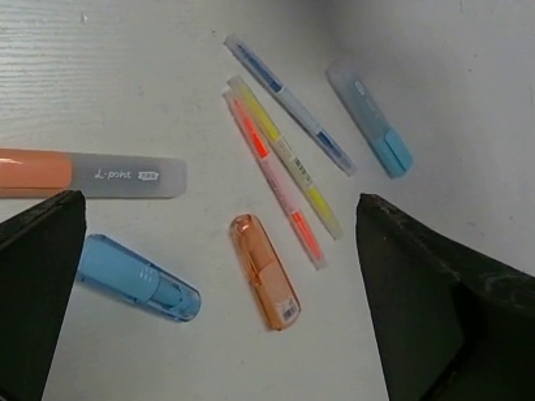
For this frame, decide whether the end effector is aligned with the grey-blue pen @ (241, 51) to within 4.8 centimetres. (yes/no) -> no
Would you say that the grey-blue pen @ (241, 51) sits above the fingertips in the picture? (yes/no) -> yes
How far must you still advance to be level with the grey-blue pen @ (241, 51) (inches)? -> roughly 7.6 inches
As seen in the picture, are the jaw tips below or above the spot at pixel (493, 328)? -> above
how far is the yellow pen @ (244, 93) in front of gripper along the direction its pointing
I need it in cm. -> roughly 17.0 centimetres
